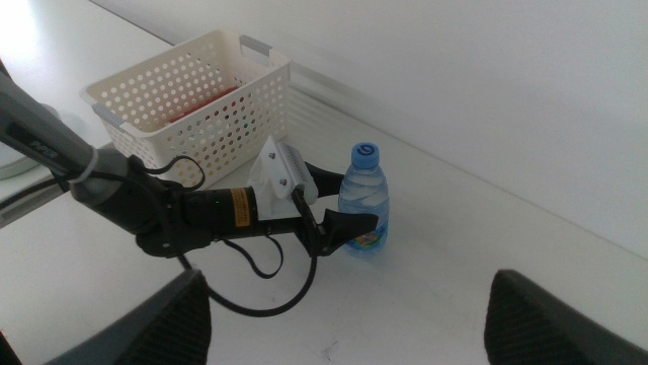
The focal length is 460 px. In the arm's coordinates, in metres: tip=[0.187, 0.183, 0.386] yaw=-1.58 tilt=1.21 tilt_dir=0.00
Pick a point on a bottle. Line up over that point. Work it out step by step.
Bottle: at (363, 204)
Going straight down, the gripper lands: below the picture
Offset right in the picture ~ 0.032 m
Offset up in the picture ~ 0.310 m
Picture right, in the arm's axes = (cos(yaw), sin(yaw)) = (cos(-1.58), sin(-1.58)) = (-0.009, -1.000)
Picture up, in the arm's axes = (-sin(yaw), cos(yaw)) = (1.000, -0.009)
Move = offset right * picture right + offset up * picture up = 0.032 * (-0.009, -1.000) + 0.310 * (1.000, -0.009) = (0.310, -0.035) m
Goal = tip + move = (0.187, 0.183) + (0.310, -0.035) = (0.497, 0.148) m
Distance to move = sqrt(0.310**2 + (-0.035)**2) = 0.312 m
Lined up already (within 0.02 m)? 0.312 >= 0.02, so no
